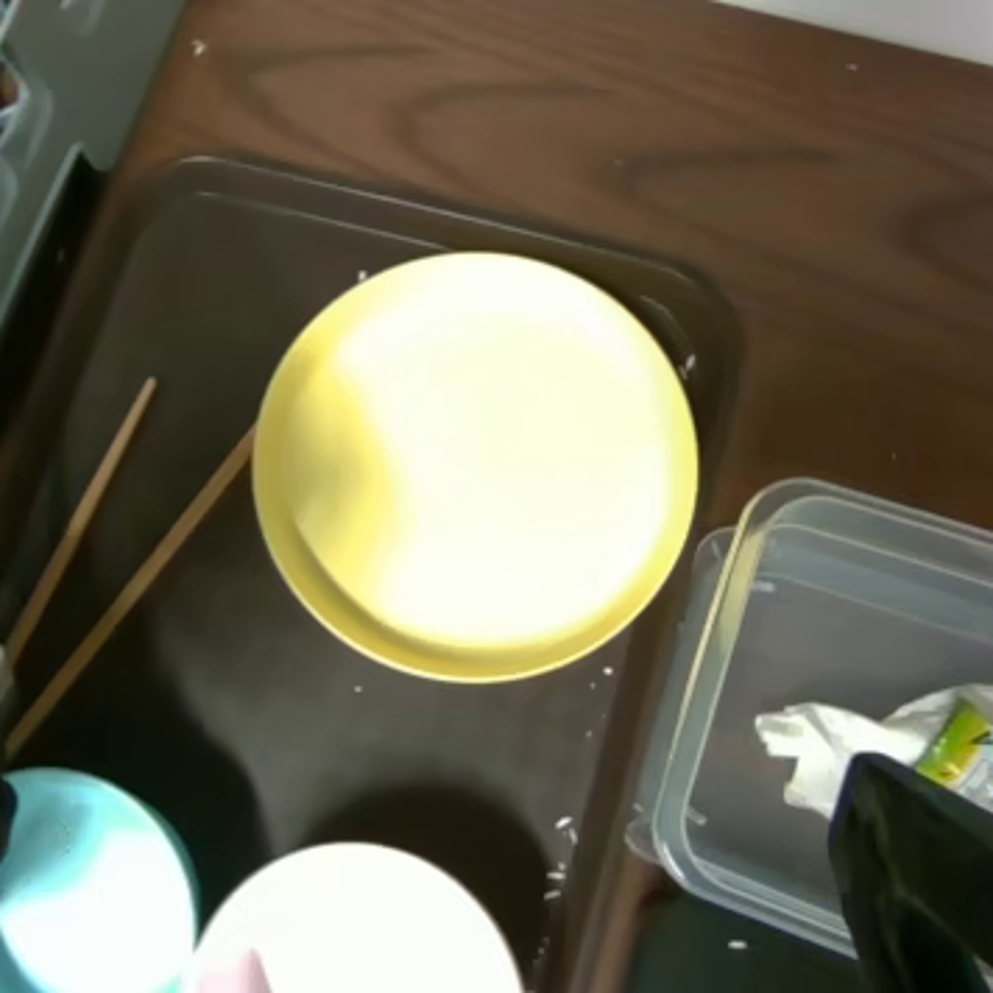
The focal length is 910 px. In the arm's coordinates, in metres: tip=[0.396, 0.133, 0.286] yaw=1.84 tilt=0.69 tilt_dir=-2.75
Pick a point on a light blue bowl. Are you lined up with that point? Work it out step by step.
Light blue bowl: at (82, 907)
Spot straight below the gripper: (446, 757)
Error right in the image ≈ -0.147 m
Error up in the image ≈ -0.060 m
Image right, in the arm's axes = (cos(yaw), sin(yaw)) = (cos(1.84), sin(1.84)) = (-0.266, 0.964)
Image up, in the arm's axes = (-sin(yaw), cos(yaw)) = (-0.964, -0.266)
Move = error right × image right + error up × image up = -0.147 × (-0.266, 0.964) + (-0.060) × (-0.964, -0.266) = (0.097, -0.126) m
Goal = tip + move = (0.396, 0.133) + (0.097, -0.126) = (0.493, 0.007) m
Distance to move = √(0.097² + (-0.126)²) = 0.159 m
Lined up (within 0.02 m)? 0.159 ≥ 0.02, so no
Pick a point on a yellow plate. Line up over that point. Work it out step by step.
Yellow plate: at (478, 444)
Spot straight below the gripper: (446, 757)
Error right in the image ≈ 0.015 m
Error up in the image ≈ 0.133 m
Image right, in the arm's axes = (cos(yaw), sin(yaw)) = (cos(1.84), sin(1.84)) = (-0.266, 0.964)
Image up, in the arm's axes = (-sin(yaw), cos(yaw)) = (-0.964, -0.266)
Move = error right × image right + error up × image up = 0.015 × (-0.266, 0.964) + 0.133 × (-0.964, -0.266) = (-0.132, -0.021) m
Goal = tip + move = (0.396, 0.133) + (-0.132, -0.021) = (0.264, 0.112) m
Distance to move = √((-0.132)² + (-0.021)²) = 0.134 m
Lined up before the move (within 0.02 m)? 0.134 ≥ 0.02, so no
